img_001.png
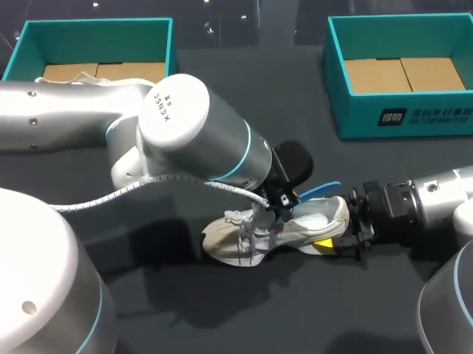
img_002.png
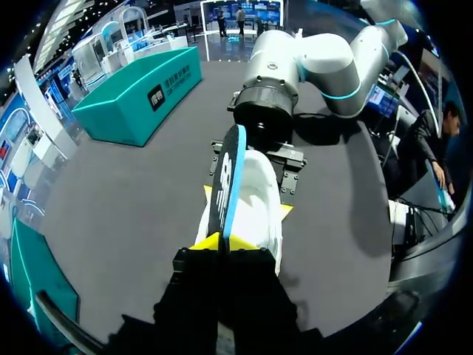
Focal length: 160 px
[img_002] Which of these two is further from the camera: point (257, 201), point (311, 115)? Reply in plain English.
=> It would be point (311, 115).
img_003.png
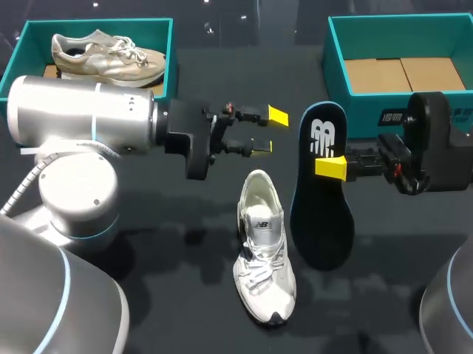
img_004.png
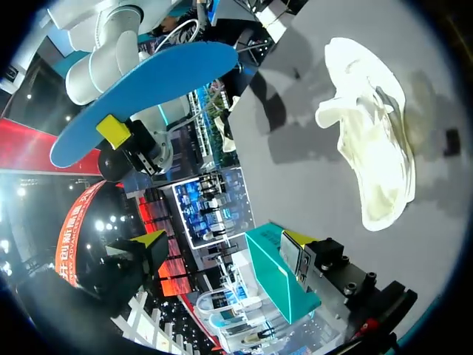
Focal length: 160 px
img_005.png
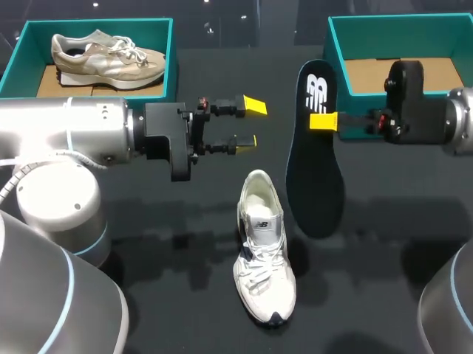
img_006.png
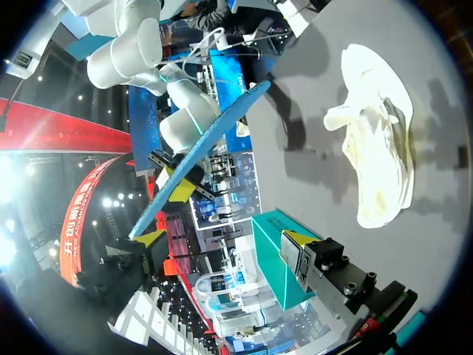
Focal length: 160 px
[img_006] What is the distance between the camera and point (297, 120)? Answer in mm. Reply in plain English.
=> Looks like 438 millimeters.
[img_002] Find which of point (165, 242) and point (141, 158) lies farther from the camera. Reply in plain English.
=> The farther one is point (141, 158).
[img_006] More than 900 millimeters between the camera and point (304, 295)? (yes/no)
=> No
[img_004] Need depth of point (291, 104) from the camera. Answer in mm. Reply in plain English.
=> Roughly 371 millimeters.
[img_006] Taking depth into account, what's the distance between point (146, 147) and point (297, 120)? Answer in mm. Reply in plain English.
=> It's about 2461 millimeters.
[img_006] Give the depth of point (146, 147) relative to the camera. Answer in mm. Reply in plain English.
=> Roughly 2269 millimeters from the viewpoint.
